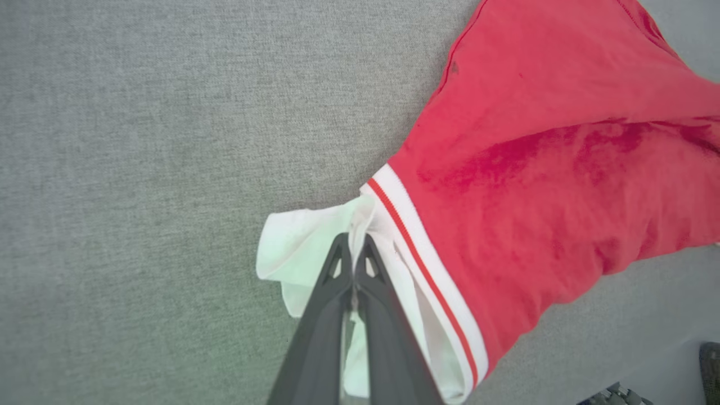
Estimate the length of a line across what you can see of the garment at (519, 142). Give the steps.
Physical span ≈ 15.9 cm
Endpoints: (456, 40), (602, 274)
Span in the image = sqrt((602 - 456)^2 + (274 - 40)^2) = 276 px
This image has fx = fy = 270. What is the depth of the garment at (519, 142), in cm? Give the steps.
Depth = focal length * physical span / span in the image = 270 * 15.9 / 276 = 15.6 cm
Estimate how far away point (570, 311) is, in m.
0.152
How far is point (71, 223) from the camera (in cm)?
11.0
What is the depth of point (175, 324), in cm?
11.3
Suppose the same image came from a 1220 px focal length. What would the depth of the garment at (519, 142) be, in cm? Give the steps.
Depth = focal length * physical span / span in the image = 1220 * 15.9 / 276 = 70.3 cm
